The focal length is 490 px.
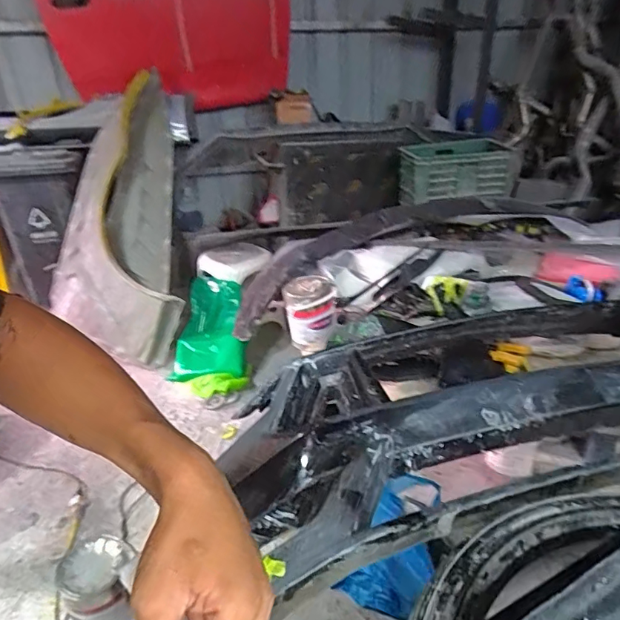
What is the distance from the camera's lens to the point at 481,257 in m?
2.101

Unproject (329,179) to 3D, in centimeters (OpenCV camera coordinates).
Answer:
(11.1, -74.2, 275.1)

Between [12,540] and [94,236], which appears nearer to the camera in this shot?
[12,540]

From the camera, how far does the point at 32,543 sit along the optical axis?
1.492m

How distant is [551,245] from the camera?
2060 millimetres

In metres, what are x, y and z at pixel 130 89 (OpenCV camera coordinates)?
(-0.951, -1.172, 2.577)

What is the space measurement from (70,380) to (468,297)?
1.556m

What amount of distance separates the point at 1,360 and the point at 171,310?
2.035 metres

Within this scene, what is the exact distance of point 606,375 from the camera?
0.862 metres

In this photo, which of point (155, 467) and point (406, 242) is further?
point (406, 242)

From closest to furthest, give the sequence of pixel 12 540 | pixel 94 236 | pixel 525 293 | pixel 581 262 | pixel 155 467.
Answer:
pixel 155 467, pixel 12 540, pixel 525 293, pixel 581 262, pixel 94 236

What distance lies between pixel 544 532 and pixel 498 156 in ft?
7.056

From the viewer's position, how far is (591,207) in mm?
2432

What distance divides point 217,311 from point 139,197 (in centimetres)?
77.1

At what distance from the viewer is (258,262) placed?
243.1 centimetres

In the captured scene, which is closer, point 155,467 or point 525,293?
point 155,467

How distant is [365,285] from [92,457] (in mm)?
1223

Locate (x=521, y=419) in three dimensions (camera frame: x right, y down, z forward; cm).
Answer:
(35.2, 18.2, 80.6)

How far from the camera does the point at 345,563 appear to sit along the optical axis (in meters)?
0.630

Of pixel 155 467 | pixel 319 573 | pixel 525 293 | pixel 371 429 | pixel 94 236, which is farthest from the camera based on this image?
pixel 94 236

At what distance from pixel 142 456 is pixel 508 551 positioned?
0.480 m

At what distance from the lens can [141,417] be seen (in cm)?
34.5

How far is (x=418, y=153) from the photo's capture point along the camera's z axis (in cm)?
260.5
